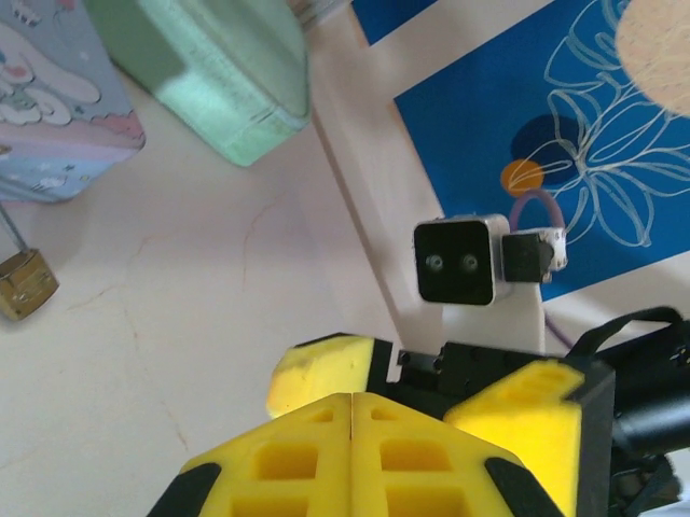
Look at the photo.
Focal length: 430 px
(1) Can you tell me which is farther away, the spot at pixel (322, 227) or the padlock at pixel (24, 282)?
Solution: spot at pixel (322, 227)
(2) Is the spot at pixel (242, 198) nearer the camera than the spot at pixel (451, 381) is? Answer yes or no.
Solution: no
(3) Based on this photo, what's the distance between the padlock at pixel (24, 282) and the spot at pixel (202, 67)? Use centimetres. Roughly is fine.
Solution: 24
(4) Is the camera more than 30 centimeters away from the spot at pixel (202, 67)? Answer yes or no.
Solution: yes
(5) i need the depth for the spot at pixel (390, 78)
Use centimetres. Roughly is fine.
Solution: 75
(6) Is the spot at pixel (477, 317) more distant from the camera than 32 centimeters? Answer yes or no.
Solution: no
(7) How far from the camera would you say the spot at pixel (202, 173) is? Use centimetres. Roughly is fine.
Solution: 41
